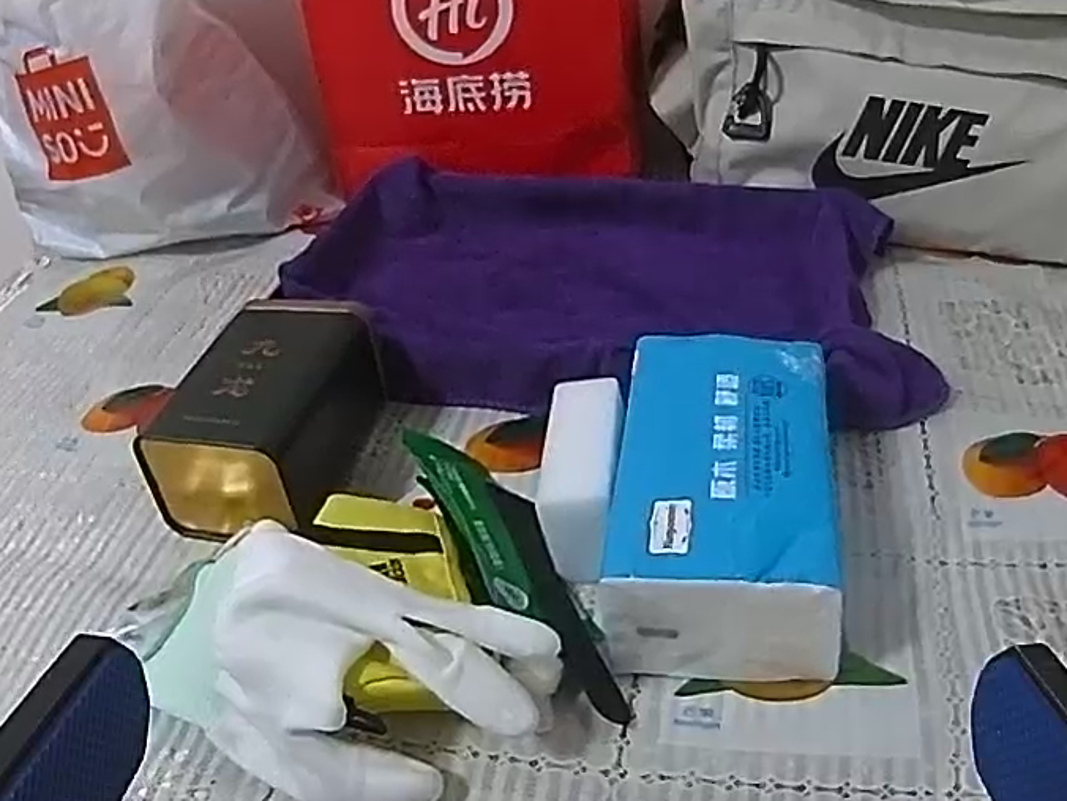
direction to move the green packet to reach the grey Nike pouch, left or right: right
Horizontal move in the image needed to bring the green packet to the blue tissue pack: right.
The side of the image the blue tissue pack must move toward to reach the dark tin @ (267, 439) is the left.
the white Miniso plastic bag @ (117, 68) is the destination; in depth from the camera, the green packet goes farther
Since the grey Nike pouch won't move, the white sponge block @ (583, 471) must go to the right in the image to meet it.
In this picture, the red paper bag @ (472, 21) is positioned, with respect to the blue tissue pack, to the left.
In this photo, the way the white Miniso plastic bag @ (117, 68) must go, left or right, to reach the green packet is right.
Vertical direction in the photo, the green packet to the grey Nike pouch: up.
